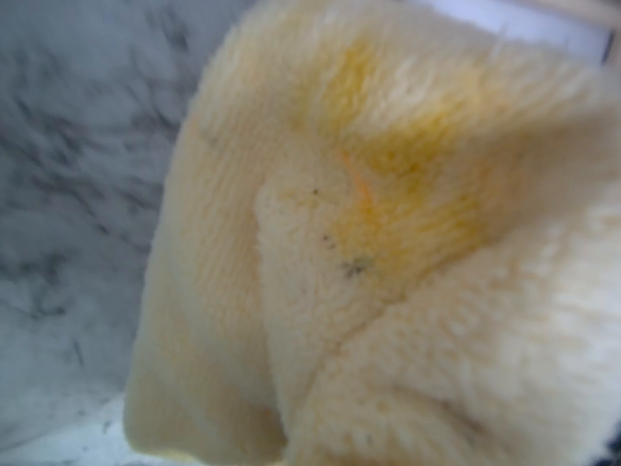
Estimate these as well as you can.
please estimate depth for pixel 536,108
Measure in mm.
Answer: around 43 mm
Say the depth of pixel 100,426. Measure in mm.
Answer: around 102 mm
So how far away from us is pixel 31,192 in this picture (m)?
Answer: around 0.077 m
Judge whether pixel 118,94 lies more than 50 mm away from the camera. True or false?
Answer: true
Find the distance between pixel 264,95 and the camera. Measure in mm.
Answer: around 64 mm
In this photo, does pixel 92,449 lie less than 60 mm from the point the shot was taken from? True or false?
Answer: false
